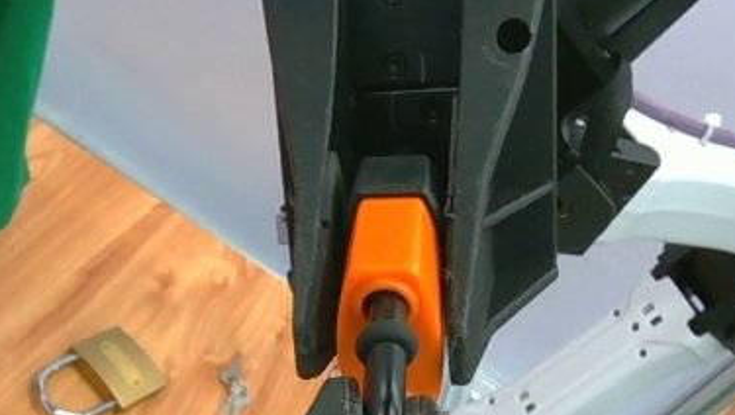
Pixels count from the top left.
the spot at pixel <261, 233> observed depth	936 mm
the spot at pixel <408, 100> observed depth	223 mm
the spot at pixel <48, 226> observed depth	766 mm
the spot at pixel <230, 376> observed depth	744 mm
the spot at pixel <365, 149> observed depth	226 mm
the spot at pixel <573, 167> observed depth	323 mm
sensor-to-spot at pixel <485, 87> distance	187 mm
